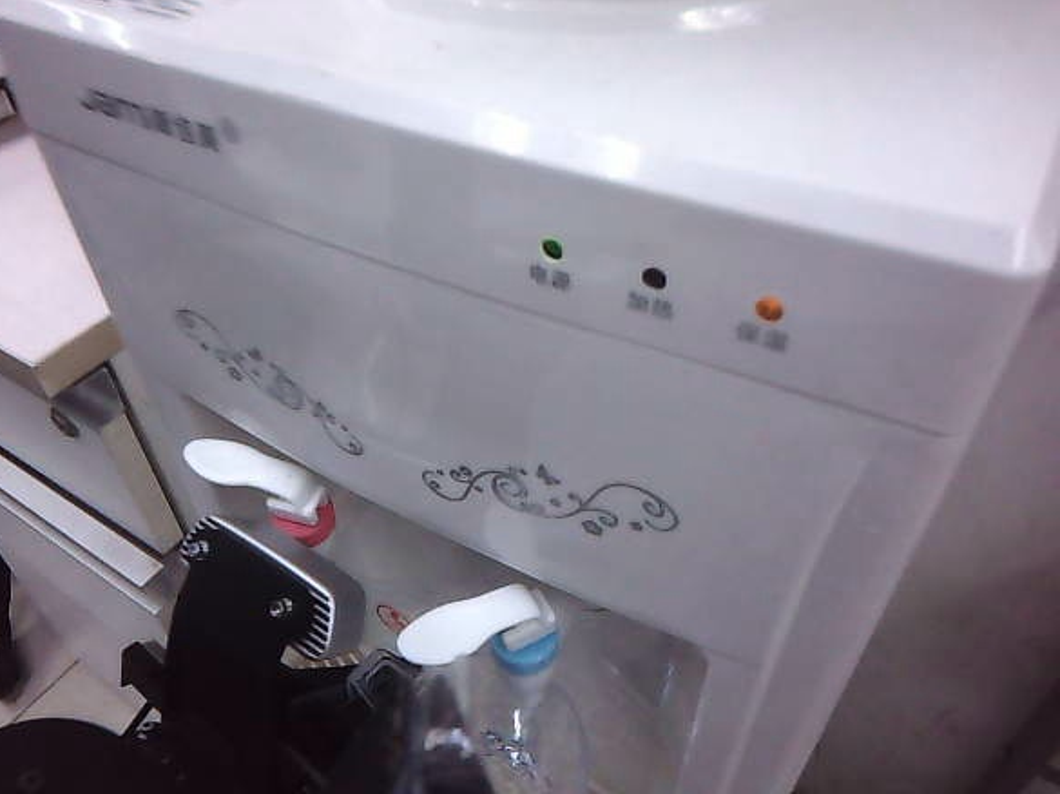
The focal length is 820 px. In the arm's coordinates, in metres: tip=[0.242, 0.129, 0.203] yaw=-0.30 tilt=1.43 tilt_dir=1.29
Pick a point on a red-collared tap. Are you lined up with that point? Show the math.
Red-collared tap: at (290, 519)
Going straight down, the gripper lands at: (413, 677)
Gap right in the image ≈ -0.087 m
Gap up in the image ≈ 0.160 m
Image right, in the arm's axes = (cos(yaw), sin(yaw)) = (cos(-0.30), sin(-0.30)) = (0.955, -0.296)
Image up, in the arm's axes = (-sin(yaw), cos(yaw)) = (0.296, 0.955)
Move = gap right × image right + gap up × image up = -0.087 × (0.955, -0.296) + 0.160 × (0.296, 0.955) = (-0.036, 0.179) m
Target = tip + move = (0.242, 0.129) + (-0.036, 0.179) = (0.206, 0.308) m
Length of the move = √((-0.036)² + 0.179²) = 0.183 m
Lined up (within 0.02 m)? 0.183 ≥ 0.02, so no
